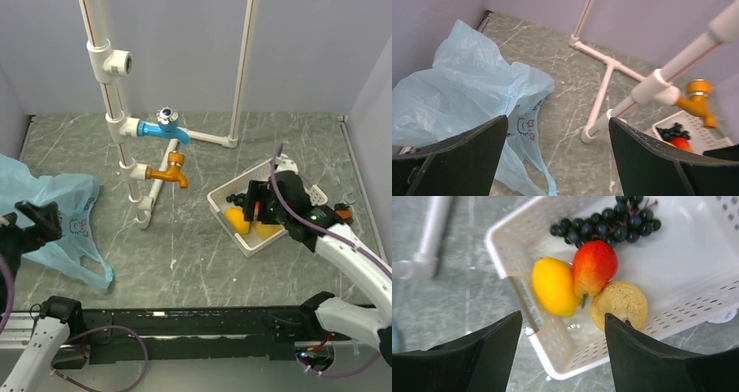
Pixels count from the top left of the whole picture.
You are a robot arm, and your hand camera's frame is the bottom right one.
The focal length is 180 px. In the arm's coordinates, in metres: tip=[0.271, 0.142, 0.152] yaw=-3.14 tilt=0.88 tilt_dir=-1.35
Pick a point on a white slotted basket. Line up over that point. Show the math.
White slotted basket: at (499, 251)
Where the gripper would land: (587, 303)
Offset right in the image ~ -0.103 m
Offset up in the image ~ 0.072 m
Image right, in the arm's axes = (cos(yaw), sin(yaw)) = (cos(-3.14), sin(-3.14)) = (-1.000, -0.002)
Image up, in the arm's axes = (-sin(yaw), cos(yaw)) = (0.002, -1.000)
Move = offset right * image right + offset up * image up = -0.103 * (-1.000, -0.002) + 0.072 * (0.002, -1.000) = (0.103, -0.072) m
New position = tip + move = (0.271, 0.142) + (0.103, -0.072) = (0.374, 0.070) m
Distance to move = sqrt(0.103**2 + (-0.072)**2) = 0.126 m
Lined up to begin with (within 0.02 m)? 0.126 >= 0.02, so no
